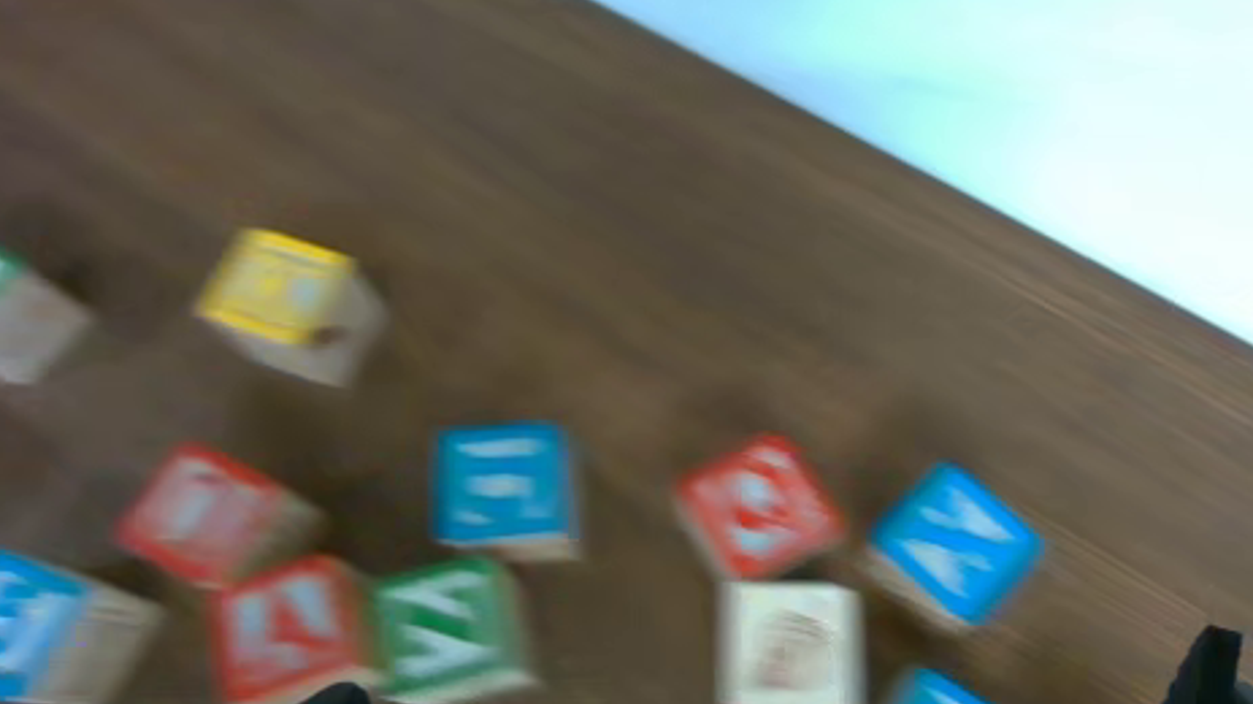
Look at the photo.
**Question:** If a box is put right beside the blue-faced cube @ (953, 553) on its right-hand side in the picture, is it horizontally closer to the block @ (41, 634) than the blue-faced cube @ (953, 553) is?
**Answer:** no

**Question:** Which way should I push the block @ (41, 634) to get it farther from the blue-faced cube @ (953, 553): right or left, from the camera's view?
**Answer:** left

